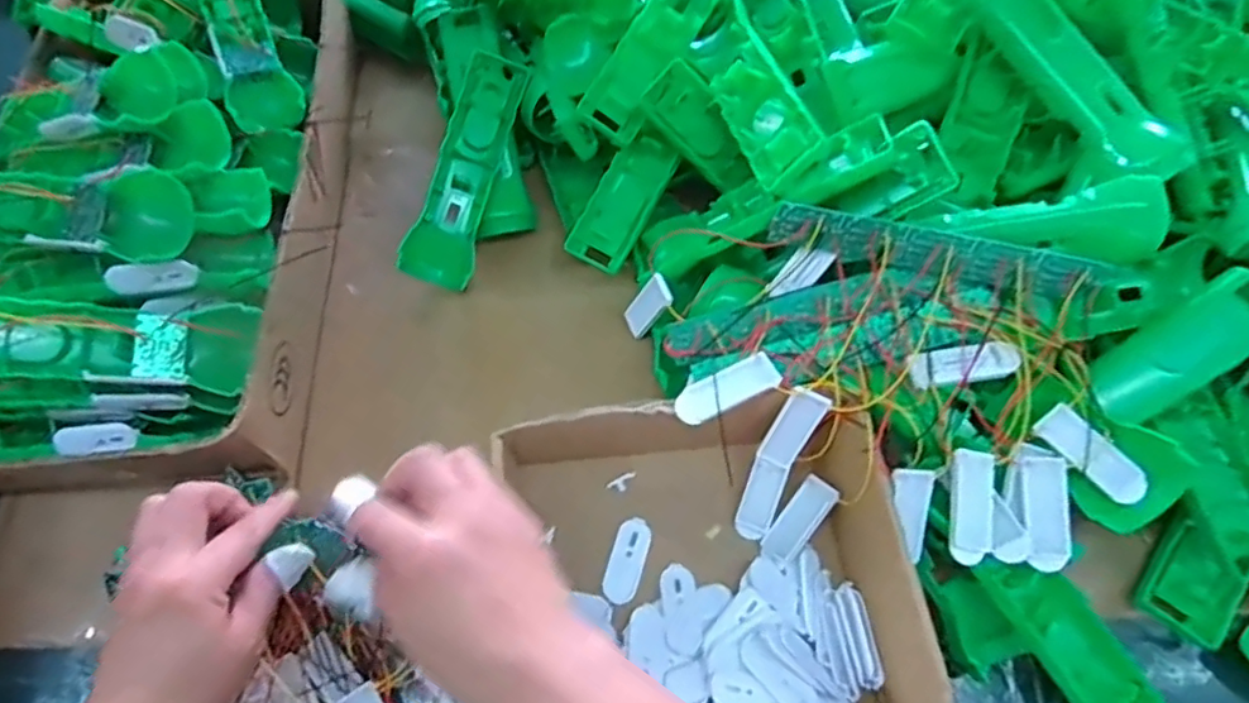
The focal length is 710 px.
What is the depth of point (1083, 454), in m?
0.37
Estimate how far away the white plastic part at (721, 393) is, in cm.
38.9
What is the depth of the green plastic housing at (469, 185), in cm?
50.7
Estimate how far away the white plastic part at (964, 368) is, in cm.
39.1
